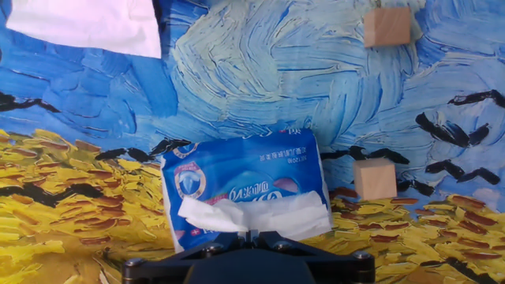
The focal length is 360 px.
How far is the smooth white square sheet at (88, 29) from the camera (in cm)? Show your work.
Actual size ≈ 13.8 cm
Endpoints: (9, 29), (158, 29)
Apparent size = 158 - 9 = 149 px
Depth = focal length × actual size / apparent size = 360 × 13.8 / 149 = 33.3 cm
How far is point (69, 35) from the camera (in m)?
0.33
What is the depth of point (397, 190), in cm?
34.7
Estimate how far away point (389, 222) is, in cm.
35.3
